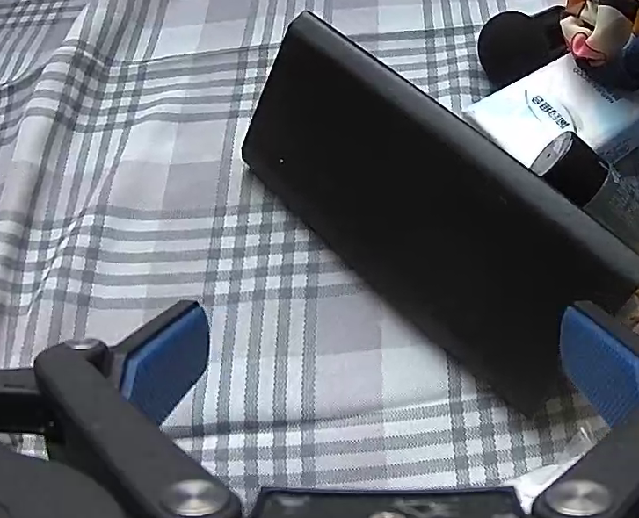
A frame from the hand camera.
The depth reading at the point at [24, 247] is 284 millimeters.
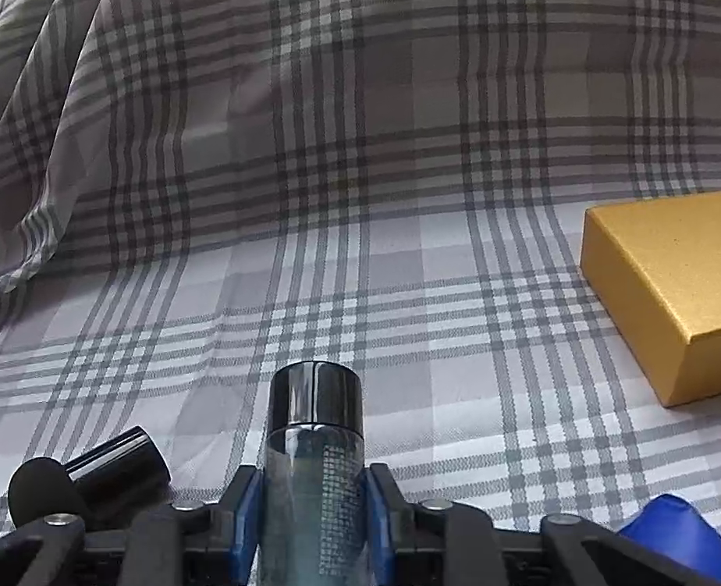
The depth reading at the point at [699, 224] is 218 millimeters.
